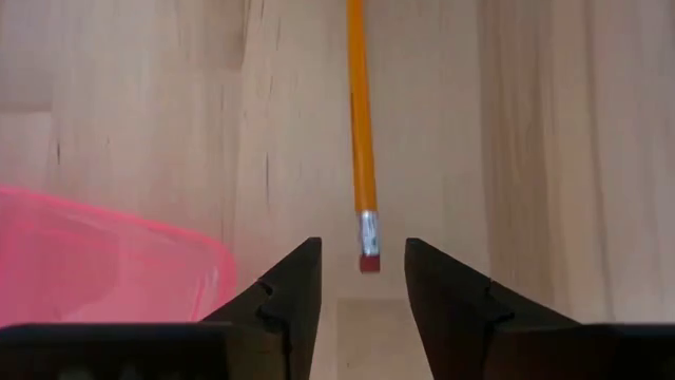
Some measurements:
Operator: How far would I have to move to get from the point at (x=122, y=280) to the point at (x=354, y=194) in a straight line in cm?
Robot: 11.1 centimeters.
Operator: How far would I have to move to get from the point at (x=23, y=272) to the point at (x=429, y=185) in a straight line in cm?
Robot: 18.8 centimeters.
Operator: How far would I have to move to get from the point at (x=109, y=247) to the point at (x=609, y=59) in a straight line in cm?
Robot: 24.5 centimeters.
